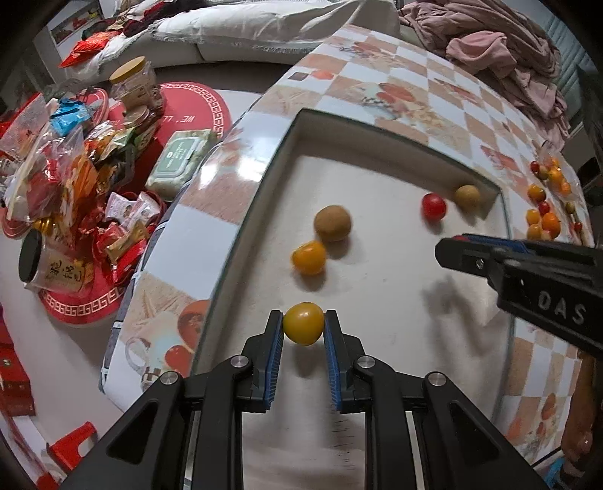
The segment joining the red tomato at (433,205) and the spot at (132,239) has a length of 0.413 m.
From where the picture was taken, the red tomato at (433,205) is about 0.161 m away.
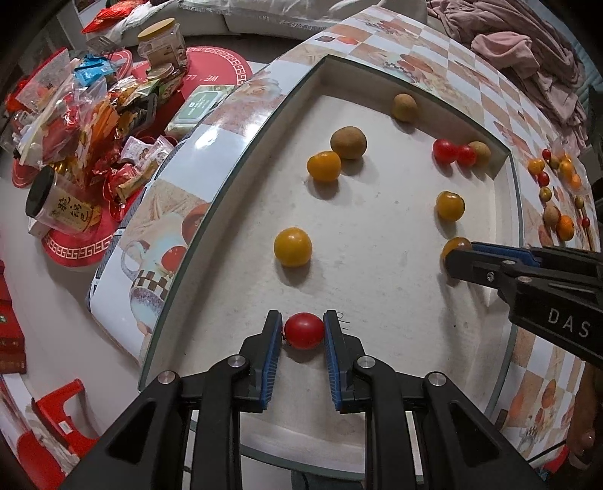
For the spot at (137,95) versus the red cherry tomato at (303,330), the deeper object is the spot at (137,95).
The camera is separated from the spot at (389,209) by 0.149 m.
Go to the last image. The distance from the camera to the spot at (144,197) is 0.148 m.
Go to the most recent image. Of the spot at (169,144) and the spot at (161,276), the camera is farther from the spot at (169,144).
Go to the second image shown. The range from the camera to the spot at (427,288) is 0.138 m.
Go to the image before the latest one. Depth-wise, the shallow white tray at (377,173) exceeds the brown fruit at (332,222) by 0.042 m.
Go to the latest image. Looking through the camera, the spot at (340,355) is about 0.084 m away.
